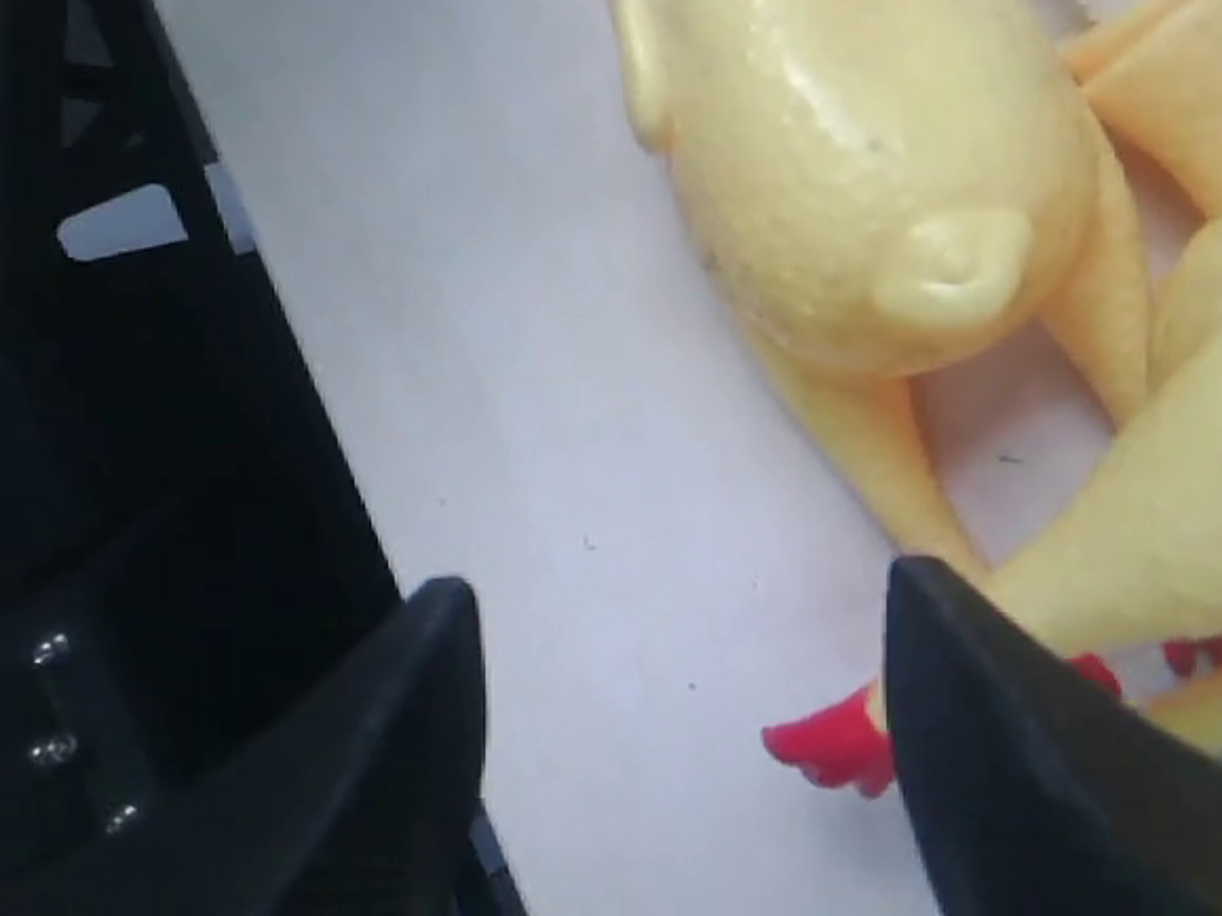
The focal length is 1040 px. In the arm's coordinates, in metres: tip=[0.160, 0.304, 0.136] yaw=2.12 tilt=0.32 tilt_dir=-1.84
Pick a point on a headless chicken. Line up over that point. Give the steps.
Headless chicken: at (843, 157)
Where the gripper would land: (793, 437)
Offset right in the image ~ 0.012 m
Offset up in the image ~ 0.062 m
Image right, in the arm's axes = (cos(yaw), sin(yaw)) = (cos(2.12), sin(2.12)) = (-0.522, 0.853)
Image up, in the arm's axes = (-sin(yaw), cos(yaw)) = (-0.853, -0.522)
Move = offset right * image right + offset up * image up = 0.012 * (-0.522, 0.853) + 0.062 * (-0.853, -0.522) = (-0.059, -0.022) m
Goal = tip + move = (0.160, 0.304) + (-0.059, -0.022) = (0.101, 0.282) m
Distance to move = sqrt((-0.059)**2 + (-0.022)**2) = 0.063 m
Lined up to begin with (within 0.02 m)? 0.063 >= 0.02, so no
